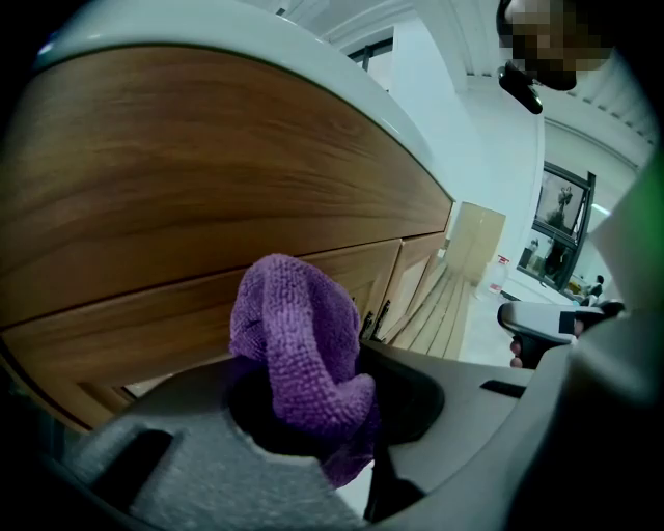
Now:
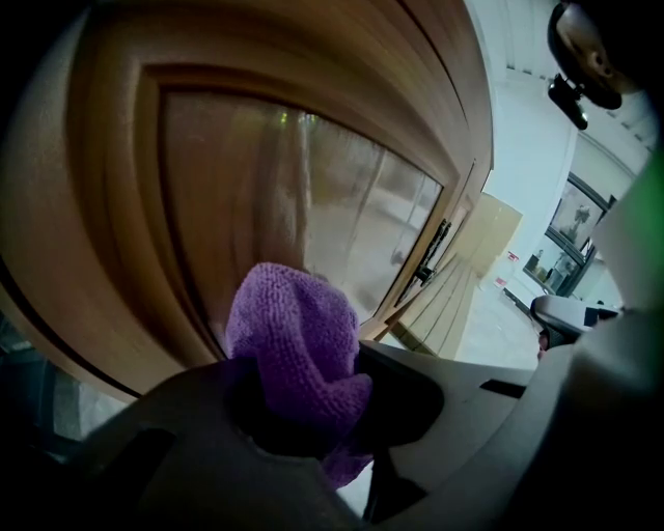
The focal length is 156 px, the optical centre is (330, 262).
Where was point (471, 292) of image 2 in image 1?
[466, 306]
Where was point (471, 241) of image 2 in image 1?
[460, 251]
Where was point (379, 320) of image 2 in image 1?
hidden
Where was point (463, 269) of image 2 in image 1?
[455, 282]
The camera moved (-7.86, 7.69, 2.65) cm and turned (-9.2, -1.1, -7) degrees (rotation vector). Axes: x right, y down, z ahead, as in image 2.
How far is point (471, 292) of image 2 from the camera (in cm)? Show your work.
Match in image 1: (466, 306)
Lens distortion: too large to triangulate
Depth by eye ≈ 102.8 cm
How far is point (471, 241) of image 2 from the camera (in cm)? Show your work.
Match in image 1: (460, 251)
Lens distortion: too large to triangulate
Depth by eye ≈ 159.5 cm
